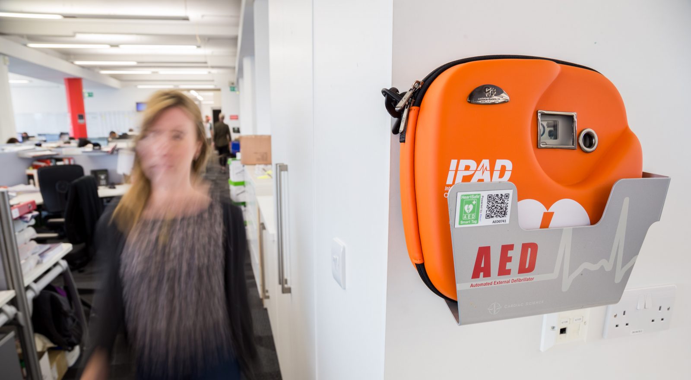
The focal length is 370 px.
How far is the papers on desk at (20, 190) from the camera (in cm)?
427.7
